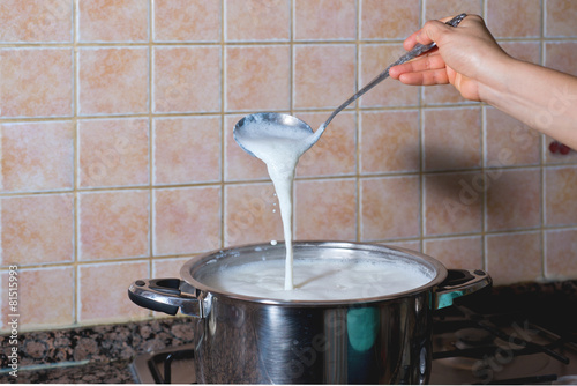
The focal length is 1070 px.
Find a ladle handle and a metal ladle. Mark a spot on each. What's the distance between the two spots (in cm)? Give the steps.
Ladle handle: pixel (386, 72), depth: about 114.8 cm
Metal ladle: pixel (298, 125), depth: about 122.2 cm
Offset in the image plane: about 10.7 cm
Depth offset = 122.2 - 114.8 = 7.4 cm
Distance = sqrt(offset in the image plane^2 + depth offset^2) = sqrt(10.7^2 + 7.4^2) = 13.0 cm
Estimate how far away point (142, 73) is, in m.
1.272
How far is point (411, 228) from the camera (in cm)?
140.7
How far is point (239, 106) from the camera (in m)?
1.311
